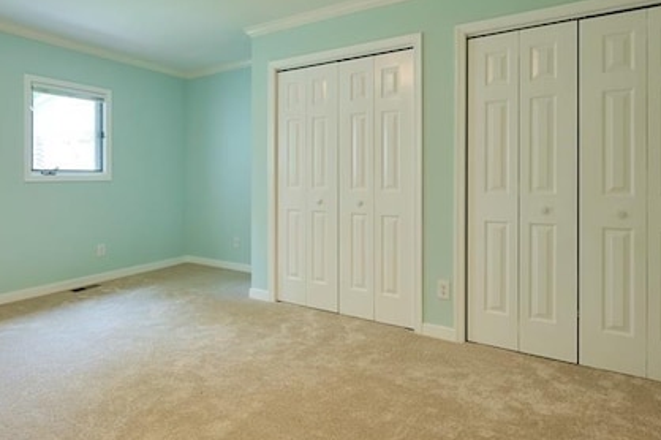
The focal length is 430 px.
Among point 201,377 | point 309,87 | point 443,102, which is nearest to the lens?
point 201,377

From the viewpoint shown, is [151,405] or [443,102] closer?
[151,405]

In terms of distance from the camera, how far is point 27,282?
13.0ft

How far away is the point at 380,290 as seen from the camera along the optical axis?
11.6ft

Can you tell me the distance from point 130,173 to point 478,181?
12.7ft

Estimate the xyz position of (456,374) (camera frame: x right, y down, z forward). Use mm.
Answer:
(717, 886, 2692)

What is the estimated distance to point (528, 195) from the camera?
9.60 ft

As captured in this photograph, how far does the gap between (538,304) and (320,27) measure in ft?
8.74

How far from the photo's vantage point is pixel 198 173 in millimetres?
5560

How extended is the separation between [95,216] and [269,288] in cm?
219

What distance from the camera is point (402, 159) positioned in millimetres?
3340

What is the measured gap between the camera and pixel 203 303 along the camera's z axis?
3.93 m

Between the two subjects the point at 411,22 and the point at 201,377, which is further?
the point at 411,22

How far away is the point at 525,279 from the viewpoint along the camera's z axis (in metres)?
2.99

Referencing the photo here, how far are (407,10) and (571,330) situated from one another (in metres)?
2.44

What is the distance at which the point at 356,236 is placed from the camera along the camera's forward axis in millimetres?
3604

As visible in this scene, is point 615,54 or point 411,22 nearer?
point 615,54

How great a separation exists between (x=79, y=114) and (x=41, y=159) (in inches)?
25.6

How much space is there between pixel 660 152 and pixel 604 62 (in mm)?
602

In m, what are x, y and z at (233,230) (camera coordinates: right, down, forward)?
(-1.24, 0.11, 5.34)

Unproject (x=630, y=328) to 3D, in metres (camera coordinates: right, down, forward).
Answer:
(1.72, 0.61, 2.74)

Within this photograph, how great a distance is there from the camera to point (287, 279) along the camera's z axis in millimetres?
3994

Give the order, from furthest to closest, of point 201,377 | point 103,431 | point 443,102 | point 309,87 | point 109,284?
1. point 109,284
2. point 309,87
3. point 443,102
4. point 201,377
5. point 103,431
